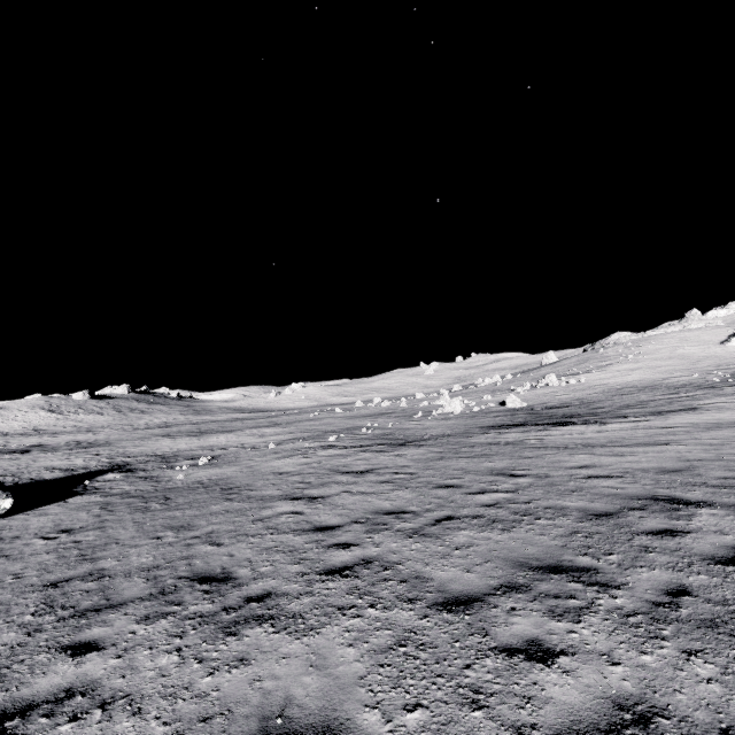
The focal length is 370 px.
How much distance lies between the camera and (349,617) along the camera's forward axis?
4953 millimetres

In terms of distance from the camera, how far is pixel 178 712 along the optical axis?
12.3 feet

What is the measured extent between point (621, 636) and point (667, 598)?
1.09 metres

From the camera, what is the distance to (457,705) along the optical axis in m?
3.43

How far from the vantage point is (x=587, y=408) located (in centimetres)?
2661

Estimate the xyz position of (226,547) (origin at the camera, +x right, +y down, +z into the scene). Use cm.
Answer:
(-308, 393, 804)

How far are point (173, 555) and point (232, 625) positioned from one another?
3.73 metres

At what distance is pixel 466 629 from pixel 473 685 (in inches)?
32.0

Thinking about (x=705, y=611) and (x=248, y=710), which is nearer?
(x=248, y=710)

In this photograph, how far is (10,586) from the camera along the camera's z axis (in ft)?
24.6

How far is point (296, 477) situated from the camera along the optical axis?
14430mm

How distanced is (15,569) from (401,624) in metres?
9.44

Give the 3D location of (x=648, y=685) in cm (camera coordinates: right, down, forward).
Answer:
(260, 294, 341)

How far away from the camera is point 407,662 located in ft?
13.2

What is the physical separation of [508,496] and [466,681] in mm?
5962

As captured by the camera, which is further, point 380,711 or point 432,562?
point 432,562

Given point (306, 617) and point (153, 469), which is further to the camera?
point (153, 469)

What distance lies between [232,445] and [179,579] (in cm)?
2268

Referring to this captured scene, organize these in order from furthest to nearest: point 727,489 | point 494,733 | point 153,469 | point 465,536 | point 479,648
1. point 153,469
2. point 727,489
3. point 465,536
4. point 479,648
5. point 494,733

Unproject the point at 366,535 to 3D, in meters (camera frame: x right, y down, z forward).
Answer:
(-0.01, 3.53, 7.70)

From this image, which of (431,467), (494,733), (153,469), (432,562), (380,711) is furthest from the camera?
(153,469)

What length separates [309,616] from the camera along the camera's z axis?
5.10m

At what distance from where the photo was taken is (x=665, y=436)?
14.1 meters
